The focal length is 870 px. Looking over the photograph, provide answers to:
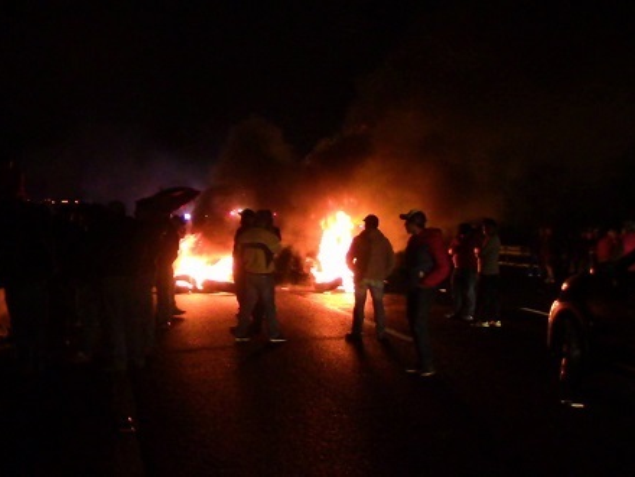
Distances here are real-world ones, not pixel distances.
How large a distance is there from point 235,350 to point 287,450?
4700 mm

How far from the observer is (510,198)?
3565cm

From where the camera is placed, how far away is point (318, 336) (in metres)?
12.0

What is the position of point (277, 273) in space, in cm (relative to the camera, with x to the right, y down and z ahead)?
(-119, 106, 2611)

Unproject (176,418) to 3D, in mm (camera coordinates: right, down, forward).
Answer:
(-1137, 1452, 7035)

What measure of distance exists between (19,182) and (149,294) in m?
1.74

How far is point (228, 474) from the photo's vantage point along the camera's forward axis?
5.49m

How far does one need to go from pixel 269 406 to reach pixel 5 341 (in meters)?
5.56

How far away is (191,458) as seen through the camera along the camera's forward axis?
231 inches

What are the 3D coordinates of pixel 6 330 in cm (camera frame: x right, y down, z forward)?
(-445, 131, 1240)

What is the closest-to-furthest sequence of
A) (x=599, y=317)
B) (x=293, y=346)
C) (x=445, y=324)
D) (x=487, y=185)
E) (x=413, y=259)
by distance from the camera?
(x=599, y=317) → (x=413, y=259) → (x=293, y=346) → (x=445, y=324) → (x=487, y=185)

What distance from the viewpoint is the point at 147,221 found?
318 inches

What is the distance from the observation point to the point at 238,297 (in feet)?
37.8

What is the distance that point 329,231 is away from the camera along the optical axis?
23.5 metres

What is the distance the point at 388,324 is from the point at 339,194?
15.4 m

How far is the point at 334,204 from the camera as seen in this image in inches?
1107

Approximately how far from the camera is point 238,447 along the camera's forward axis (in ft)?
20.2

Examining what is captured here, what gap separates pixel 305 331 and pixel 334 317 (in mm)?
2028

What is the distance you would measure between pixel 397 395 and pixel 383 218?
20.5 metres

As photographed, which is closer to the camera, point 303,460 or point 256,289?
point 303,460

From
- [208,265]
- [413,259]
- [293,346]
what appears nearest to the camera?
[413,259]

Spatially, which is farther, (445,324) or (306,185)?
(306,185)

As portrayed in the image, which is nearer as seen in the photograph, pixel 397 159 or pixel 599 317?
pixel 599 317
